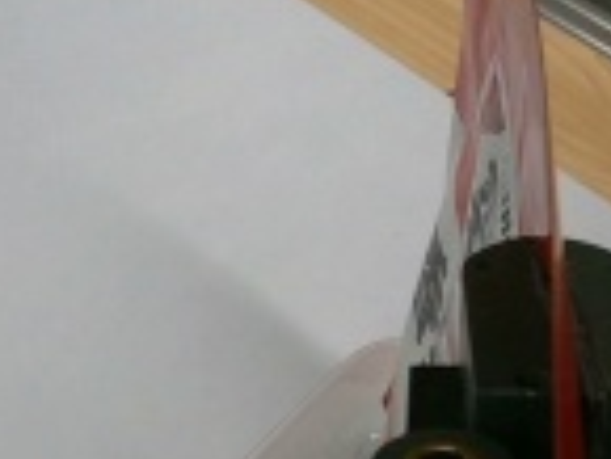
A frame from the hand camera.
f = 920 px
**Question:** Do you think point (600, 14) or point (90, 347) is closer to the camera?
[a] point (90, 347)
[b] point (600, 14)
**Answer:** a

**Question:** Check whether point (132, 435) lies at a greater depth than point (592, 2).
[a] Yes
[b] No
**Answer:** b

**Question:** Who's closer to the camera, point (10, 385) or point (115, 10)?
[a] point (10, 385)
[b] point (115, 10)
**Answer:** a

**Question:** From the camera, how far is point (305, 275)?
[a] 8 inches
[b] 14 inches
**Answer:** b

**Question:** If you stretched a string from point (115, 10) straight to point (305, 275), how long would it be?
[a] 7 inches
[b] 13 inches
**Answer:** a

